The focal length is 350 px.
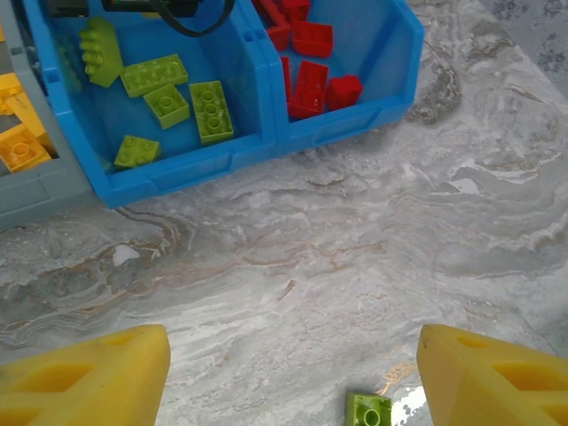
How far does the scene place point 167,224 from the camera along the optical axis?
0.32 m

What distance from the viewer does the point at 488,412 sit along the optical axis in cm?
6.1

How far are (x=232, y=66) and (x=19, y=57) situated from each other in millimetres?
157

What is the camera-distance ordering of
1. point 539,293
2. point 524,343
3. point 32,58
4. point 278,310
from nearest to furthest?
point 32,58
point 278,310
point 524,343
point 539,293

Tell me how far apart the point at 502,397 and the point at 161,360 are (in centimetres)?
7.6

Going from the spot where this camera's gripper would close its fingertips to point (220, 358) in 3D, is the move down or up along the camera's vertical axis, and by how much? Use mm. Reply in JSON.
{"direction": "down", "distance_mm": 86}

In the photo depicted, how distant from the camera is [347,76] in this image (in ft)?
1.24

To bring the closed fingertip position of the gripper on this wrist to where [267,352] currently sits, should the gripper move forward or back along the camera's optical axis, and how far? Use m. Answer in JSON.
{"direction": "forward", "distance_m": 0.204}

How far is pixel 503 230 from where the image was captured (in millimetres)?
379

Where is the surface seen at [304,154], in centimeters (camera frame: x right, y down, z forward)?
(1.8, -6.3, 37.3)

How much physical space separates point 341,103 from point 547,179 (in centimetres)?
26.7

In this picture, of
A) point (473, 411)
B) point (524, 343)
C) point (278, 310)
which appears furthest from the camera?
point (524, 343)

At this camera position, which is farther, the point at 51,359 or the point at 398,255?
the point at 398,255

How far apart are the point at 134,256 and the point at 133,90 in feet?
0.55

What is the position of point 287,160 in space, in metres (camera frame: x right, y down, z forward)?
(-0.001, -0.056, 0.367)

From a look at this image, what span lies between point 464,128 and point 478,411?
0.42 metres

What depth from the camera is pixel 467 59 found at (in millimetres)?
466

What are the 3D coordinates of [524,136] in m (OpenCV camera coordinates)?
(0.298, -0.097, 0.433)

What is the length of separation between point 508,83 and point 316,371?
0.44 meters

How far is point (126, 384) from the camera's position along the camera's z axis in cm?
7.1

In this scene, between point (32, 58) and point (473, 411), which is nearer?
point (473, 411)

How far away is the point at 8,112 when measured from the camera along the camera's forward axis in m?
0.33

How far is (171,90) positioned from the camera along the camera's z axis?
0.35 metres

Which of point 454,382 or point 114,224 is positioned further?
point 114,224

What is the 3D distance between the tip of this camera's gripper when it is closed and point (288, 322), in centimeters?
22.5

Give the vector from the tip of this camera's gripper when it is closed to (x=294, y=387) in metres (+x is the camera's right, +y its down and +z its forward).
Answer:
(0.004, 0.111, 0.198)

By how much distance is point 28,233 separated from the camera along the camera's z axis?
11.82 inches
